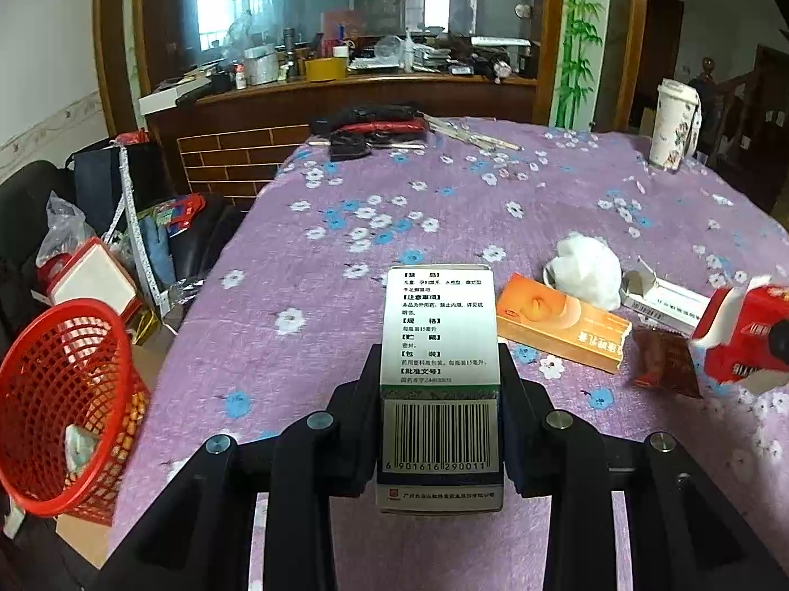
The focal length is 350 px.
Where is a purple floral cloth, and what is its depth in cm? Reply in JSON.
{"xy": [442, 203], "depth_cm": 40.7}
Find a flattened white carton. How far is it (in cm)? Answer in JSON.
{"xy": [662, 300], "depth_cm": 26.9}
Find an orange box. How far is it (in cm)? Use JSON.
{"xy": [561, 320], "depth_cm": 23.5}
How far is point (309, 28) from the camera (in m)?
0.783
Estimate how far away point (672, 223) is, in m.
0.411
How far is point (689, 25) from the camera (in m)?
2.878
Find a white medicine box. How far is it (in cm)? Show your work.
Location: (440, 340)
Edge pixels: (379, 390), (499, 387)
Span in pixels = sqrt((499 - 379)**2 + (390 - 387)**2) = 120 px
Real span ~ 3.4 cm
Depth = focal length * real span / span in pixels = 350 * 3.4 / 120 = 9.9 cm
